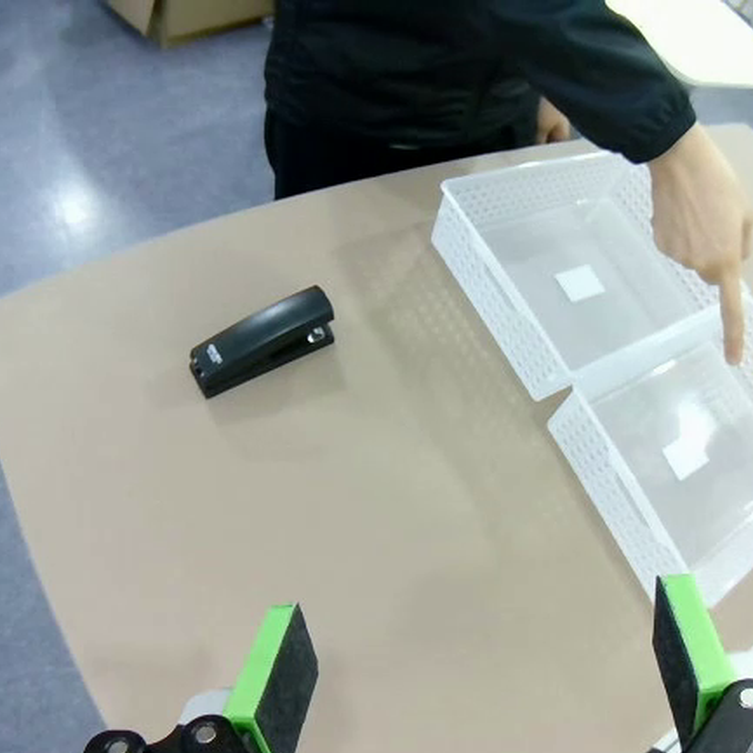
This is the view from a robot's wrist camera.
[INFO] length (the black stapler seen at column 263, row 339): 0.119 meters
